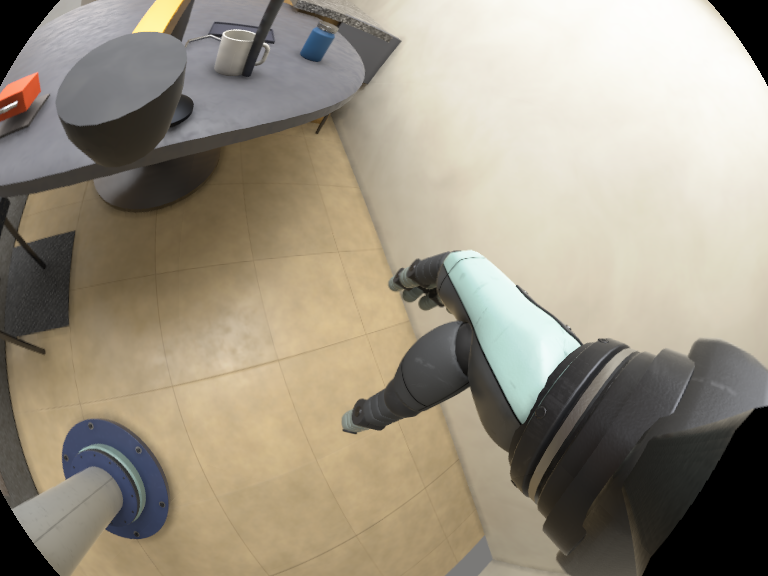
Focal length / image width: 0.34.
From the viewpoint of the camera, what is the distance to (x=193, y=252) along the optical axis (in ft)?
2.956

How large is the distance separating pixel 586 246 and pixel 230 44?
3.744ft

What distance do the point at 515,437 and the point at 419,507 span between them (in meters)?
1.469

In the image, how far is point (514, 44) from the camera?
66.2cm

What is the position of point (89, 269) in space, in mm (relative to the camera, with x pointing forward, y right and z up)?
(573, -1208, 76)

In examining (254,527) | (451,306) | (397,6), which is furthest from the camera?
(397,6)

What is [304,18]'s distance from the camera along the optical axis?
73.6cm

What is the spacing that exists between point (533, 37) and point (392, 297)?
1488 millimetres

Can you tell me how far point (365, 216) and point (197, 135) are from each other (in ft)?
4.160

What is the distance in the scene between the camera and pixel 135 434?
0.520 metres

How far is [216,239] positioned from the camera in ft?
3.220

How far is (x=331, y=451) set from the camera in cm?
93.8

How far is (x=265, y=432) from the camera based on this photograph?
82.8 cm

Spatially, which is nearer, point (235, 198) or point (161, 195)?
point (161, 195)

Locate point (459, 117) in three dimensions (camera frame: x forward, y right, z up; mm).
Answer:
(978, 343, 774)

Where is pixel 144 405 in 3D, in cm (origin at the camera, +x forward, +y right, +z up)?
(59.0, -86.3, -42.4)

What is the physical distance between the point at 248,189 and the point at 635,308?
1.732 m

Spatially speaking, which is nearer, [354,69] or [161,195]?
[354,69]

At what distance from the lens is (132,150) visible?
11.1 centimetres

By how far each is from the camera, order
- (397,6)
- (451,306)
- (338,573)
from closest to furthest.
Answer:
(451,306) → (338,573) → (397,6)

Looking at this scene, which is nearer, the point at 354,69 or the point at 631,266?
the point at 631,266

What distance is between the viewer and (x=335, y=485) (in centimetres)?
87.7

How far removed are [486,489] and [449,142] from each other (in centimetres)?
187.3
